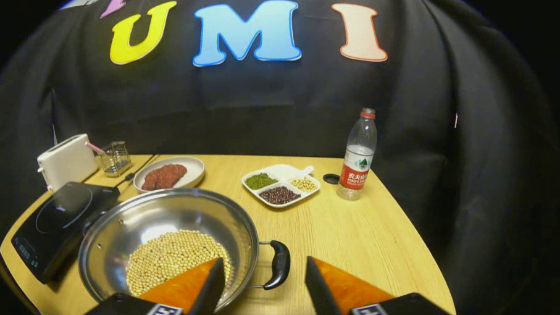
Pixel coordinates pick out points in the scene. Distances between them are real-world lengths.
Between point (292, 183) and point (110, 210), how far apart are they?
0.408m

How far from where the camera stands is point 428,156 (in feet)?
1.950

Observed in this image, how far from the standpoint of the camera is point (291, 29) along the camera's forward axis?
530 millimetres

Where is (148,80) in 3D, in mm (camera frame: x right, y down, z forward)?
(-481, -348, 576)

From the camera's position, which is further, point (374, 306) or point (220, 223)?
point (220, 223)

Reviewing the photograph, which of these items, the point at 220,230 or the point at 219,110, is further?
the point at 219,110

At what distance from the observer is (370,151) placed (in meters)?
0.385

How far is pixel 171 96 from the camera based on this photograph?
0.611 metres

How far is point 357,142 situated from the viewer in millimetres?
390

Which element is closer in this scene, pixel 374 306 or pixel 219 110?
pixel 374 306

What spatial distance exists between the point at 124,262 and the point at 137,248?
1.60 inches

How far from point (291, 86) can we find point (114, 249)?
66.1cm

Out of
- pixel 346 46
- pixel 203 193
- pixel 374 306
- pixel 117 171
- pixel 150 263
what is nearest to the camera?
pixel 374 306

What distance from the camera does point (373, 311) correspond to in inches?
2.16

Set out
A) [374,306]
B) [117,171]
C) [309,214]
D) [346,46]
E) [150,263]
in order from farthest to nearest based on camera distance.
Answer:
[346,46] > [117,171] > [309,214] > [150,263] > [374,306]

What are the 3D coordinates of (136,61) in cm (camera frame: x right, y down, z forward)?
(-53.8, -44.9, 53.0)

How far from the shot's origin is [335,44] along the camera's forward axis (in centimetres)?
54.7

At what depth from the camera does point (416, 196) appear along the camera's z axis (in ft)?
2.172

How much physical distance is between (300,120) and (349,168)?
30.2 centimetres

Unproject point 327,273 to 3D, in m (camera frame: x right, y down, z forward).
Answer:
(0.033, 0.085, 0.107)

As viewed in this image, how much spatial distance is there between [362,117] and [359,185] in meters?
0.170

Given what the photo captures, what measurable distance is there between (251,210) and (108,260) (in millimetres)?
304

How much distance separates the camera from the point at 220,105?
0.633 m
